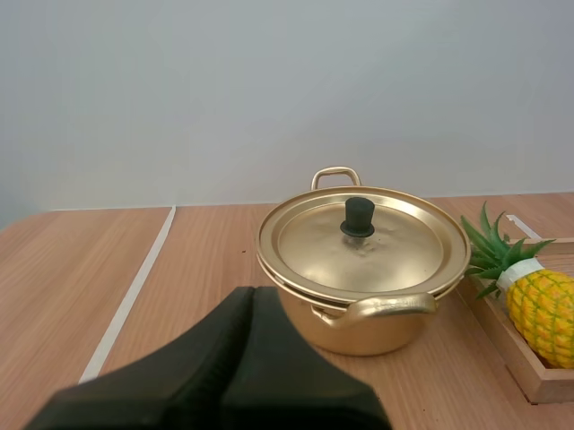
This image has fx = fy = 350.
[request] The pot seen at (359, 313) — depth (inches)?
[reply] approximately 7.8in
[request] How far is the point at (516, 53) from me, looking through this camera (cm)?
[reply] approximately 41.3cm
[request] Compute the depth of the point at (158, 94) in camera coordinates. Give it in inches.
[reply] approximately 16.5in
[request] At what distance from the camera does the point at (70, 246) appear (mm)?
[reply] approximately 415mm
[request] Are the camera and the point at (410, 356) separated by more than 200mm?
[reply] yes
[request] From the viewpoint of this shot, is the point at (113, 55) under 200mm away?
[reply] no
